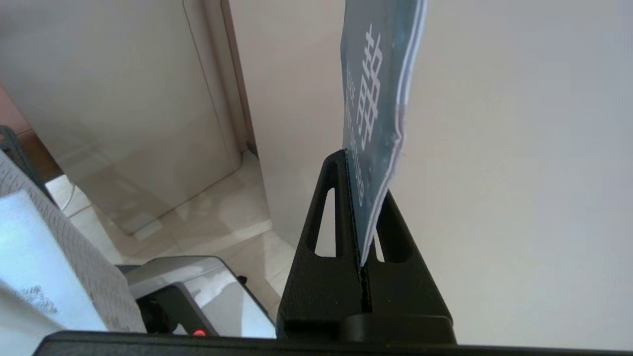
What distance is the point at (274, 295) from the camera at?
35.3 in.

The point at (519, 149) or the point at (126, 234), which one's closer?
The point at (519, 149).

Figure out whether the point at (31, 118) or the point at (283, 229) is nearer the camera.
The point at (31, 118).

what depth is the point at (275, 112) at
21.7 in.

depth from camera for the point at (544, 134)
11.3 in.

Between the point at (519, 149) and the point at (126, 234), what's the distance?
43.4 in.

